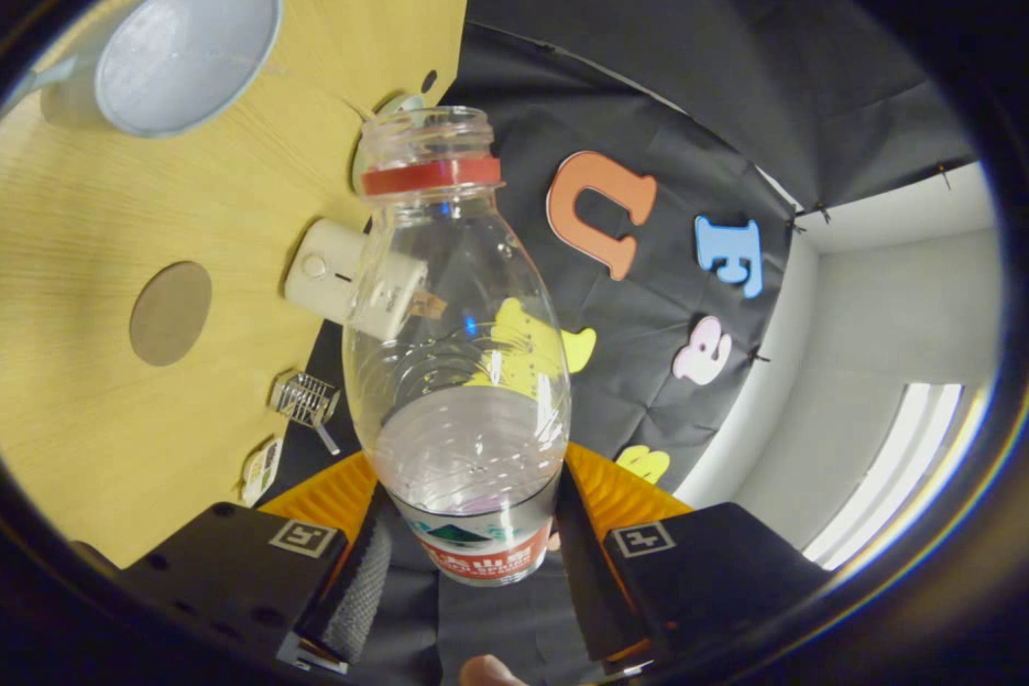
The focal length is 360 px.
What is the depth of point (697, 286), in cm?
100.7
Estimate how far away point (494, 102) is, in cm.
78.8
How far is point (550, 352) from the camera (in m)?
0.089
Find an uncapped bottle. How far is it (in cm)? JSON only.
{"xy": [456, 334], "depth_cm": 7.9}
